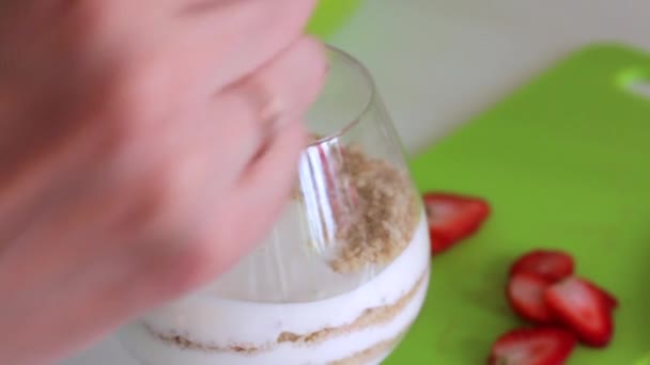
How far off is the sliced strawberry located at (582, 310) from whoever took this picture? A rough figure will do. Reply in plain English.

About 574 millimetres.

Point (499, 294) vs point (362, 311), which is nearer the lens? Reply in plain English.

Looks like point (362, 311).

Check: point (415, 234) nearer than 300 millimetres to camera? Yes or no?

no

